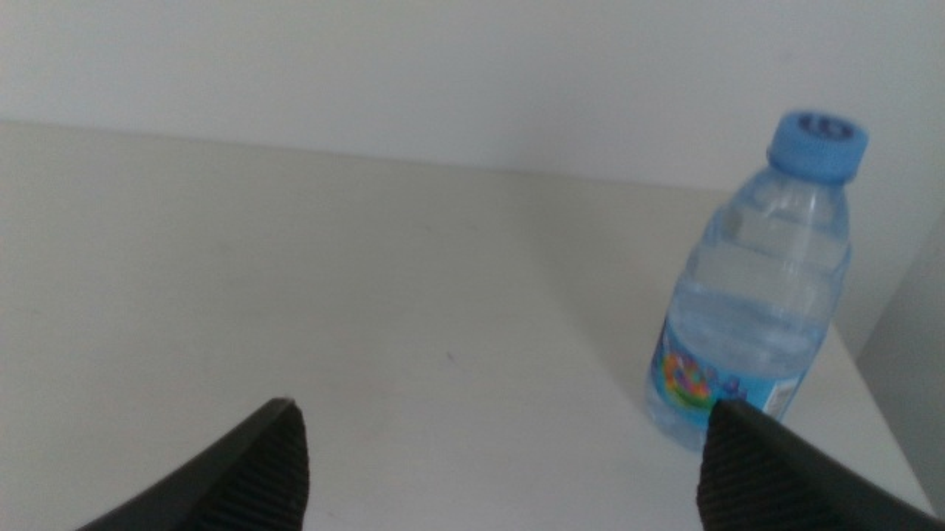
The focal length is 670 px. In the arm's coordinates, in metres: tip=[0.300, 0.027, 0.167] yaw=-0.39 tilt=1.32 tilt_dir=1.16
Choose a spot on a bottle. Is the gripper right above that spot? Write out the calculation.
Bottle: pixel (759, 285)
Going straight down, the gripper lands: below the image
Gap right in the image ≈ 0.111 m
Gap up in the image ≈ 0.137 m
Image right, in the arm's axes = (cos(yaw), sin(yaw)) = (cos(-0.39), sin(-0.39)) = (0.925, -0.380)
Image up, in the arm's axes = (-sin(yaw), cos(yaw)) = (0.380, 0.925)
Move = gap right * image right + gap up * image up = 0.111 * (0.925, -0.380) + 0.137 * (0.380, 0.925) = (0.155, 0.085) m
Goal = tip + move = (0.300, 0.027) + (0.155, 0.085) = (0.455, 0.112) m
Distance to move = sqrt(0.155^2 + 0.085^2) = 0.177 m
Lined up (within 0.02 m)? 0.177 >= 0.02, so no
